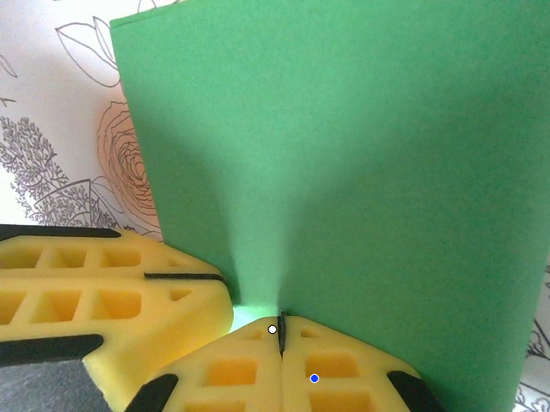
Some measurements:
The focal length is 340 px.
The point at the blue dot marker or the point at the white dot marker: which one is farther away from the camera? The point at the white dot marker
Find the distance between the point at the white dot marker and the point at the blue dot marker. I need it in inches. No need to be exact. Around 1 inch
